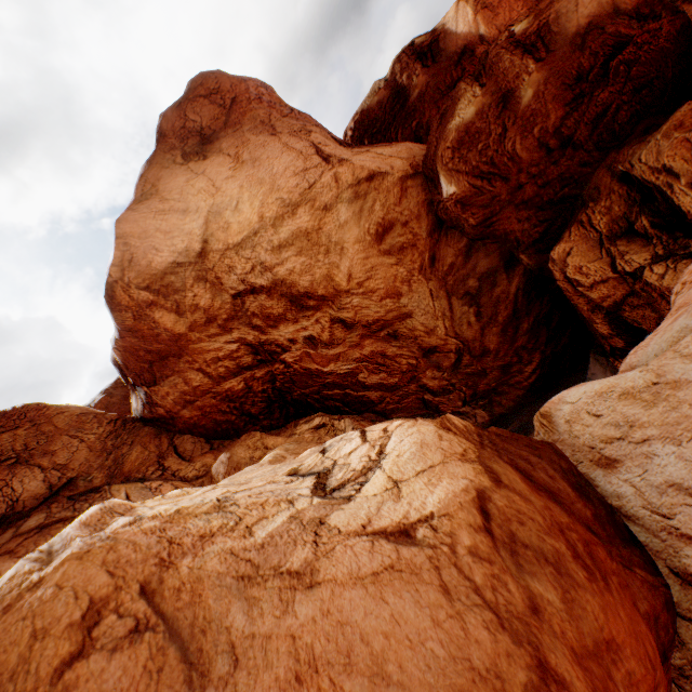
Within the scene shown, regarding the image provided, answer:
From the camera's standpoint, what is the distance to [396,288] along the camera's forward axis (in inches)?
597

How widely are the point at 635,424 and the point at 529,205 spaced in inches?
434

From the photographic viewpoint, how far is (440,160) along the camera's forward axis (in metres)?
14.1

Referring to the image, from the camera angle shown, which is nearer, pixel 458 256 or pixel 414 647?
pixel 414 647

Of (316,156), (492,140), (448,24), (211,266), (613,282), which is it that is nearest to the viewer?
(613,282)

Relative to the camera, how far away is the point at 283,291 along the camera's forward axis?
14969 mm

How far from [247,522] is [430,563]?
281 cm

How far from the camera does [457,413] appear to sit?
1994cm

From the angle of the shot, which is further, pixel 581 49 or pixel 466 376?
pixel 466 376

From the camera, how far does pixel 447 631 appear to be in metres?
3.91

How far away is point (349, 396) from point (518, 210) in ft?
38.4

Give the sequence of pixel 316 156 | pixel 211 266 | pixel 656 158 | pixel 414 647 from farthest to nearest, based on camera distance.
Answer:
pixel 316 156, pixel 211 266, pixel 656 158, pixel 414 647

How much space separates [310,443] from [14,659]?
9728mm

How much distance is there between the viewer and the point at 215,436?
828 inches

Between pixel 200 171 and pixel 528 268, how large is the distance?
616 inches

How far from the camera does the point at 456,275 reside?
1545 centimetres

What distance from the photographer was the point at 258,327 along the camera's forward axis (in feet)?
54.1

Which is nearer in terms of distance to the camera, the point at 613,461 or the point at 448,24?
the point at 613,461

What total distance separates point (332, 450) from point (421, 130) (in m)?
27.9

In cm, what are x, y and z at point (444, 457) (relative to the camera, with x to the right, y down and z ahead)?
(185, 209, 647)

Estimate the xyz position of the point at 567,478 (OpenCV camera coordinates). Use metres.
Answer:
(4.37, 2.62, 6.84)

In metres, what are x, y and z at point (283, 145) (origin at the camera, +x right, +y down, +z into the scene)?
(-2.96, -9.56, 16.50)

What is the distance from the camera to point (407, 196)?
15.3 metres
